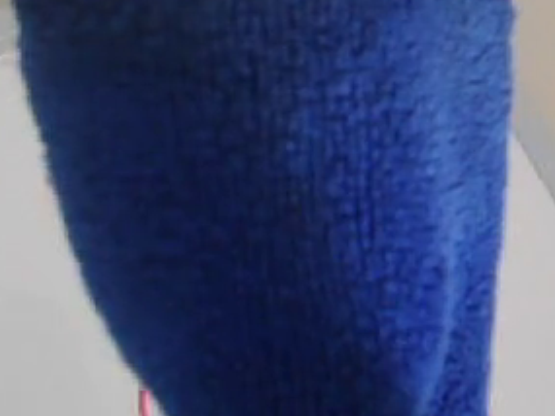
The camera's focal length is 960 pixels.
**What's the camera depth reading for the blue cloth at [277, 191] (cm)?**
Close to 8.4cm.

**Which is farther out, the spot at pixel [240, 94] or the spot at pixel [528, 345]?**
It would be the spot at pixel [528, 345].

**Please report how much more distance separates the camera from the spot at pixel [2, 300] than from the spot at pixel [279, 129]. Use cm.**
About 21.4cm further away.

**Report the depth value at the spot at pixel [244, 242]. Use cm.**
8.5cm, roughly.

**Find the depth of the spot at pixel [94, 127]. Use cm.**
Its depth is about 8.5cm.

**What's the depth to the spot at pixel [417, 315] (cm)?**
It's 9.0cm away.

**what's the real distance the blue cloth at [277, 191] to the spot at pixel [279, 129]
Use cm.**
It comes to 0.5cm.

